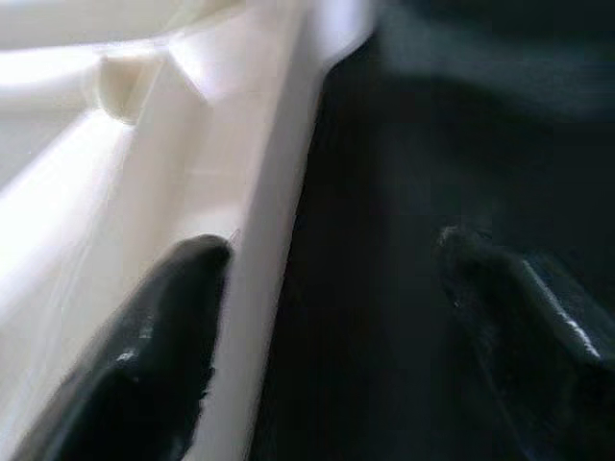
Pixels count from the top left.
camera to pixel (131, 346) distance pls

0.060 m.

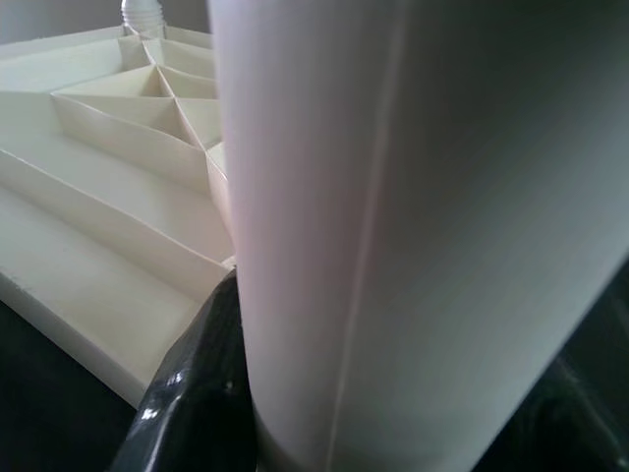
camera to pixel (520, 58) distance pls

0.034 m.

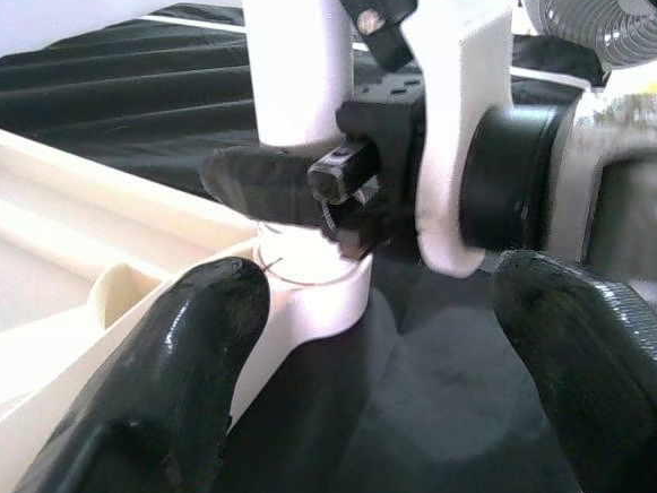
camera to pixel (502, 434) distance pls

0.176 m.

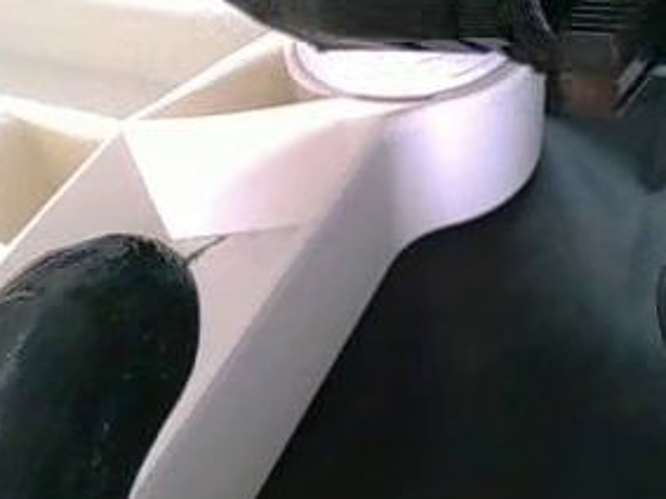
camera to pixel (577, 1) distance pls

0.127 m.

